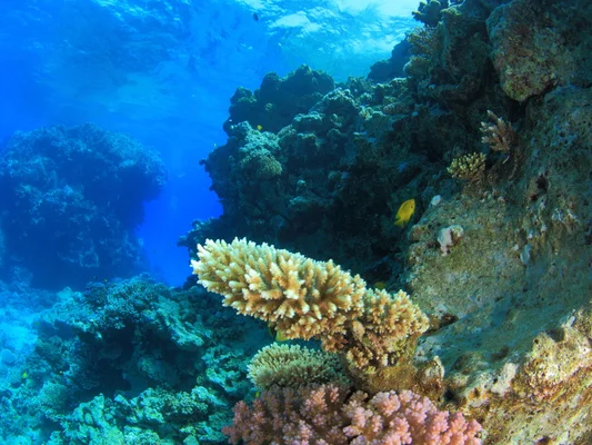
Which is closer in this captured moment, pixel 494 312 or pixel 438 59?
pixel 494 312

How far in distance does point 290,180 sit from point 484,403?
8538 mm

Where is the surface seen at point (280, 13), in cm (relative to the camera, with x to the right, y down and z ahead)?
(-117, -1570, 2829)

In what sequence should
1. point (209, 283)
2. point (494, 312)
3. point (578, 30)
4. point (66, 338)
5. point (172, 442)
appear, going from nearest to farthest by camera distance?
point (209, 283) < point (494, 312) < point (578, 30) < point (172, 442) < point (66, 338)

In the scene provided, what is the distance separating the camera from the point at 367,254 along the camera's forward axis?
8.03 m

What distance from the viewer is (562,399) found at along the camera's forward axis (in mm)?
2945

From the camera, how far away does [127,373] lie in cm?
908

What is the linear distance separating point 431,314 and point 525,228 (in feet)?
4.42

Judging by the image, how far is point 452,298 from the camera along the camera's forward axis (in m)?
4.10

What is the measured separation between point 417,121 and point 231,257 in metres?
5.12

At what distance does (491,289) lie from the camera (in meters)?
3.96

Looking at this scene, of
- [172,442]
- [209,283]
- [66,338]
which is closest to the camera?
[209,283]

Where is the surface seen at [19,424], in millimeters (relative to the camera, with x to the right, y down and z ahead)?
(-8940, 6514, 12093)

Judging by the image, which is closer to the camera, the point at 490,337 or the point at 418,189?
the point at 490,337

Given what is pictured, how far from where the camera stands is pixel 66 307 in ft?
58.8

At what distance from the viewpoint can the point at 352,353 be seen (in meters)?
3.12

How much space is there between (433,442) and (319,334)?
3.63 ft

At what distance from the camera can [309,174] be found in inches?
421

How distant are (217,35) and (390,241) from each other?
99.2 feet

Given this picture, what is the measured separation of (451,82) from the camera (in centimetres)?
616

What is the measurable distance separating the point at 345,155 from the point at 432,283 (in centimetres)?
607

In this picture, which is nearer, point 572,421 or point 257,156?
point 572,421

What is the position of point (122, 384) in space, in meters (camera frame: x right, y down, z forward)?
(-4.56, 4.25, 9.86)
